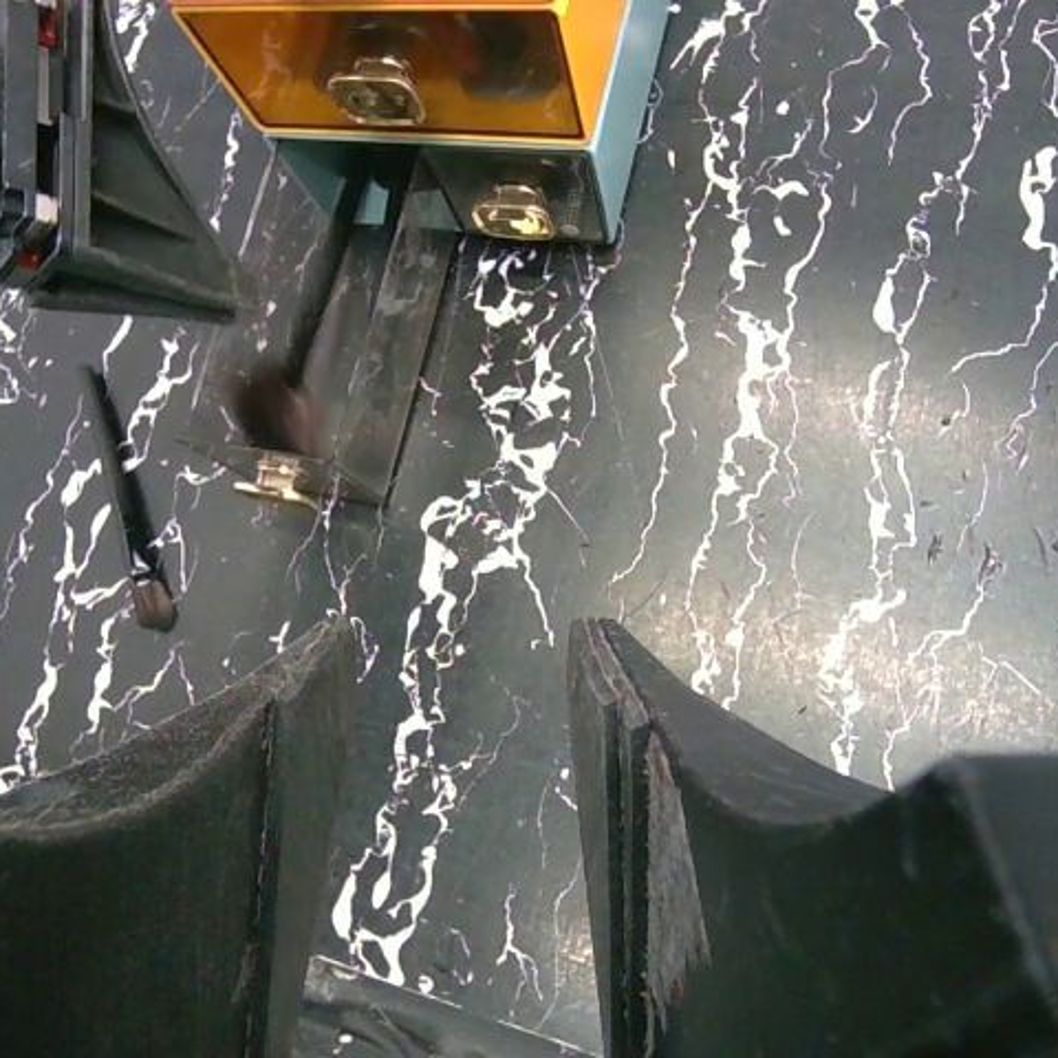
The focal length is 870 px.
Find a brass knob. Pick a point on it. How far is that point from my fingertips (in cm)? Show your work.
Where the fingertips would meet: at (461, 635), depth ≈ 14.9 cm
Brass knob: at (378, 93), depth ≈ 34.6 cm
Forward = object depth - fingertip depth = 34.6 - 14.9 = 19.7 cm
Right of the fingertips ≈ -4.4 cm
Down from the fingertips ≈ -19.5 cm
Distance = √(forward² + right² + down²) = √(19.7² + (-4.4)² + (-19.5)²) = 28.1 cm
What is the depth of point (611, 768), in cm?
11.2
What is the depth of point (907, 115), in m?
0.412
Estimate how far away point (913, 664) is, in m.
0.349
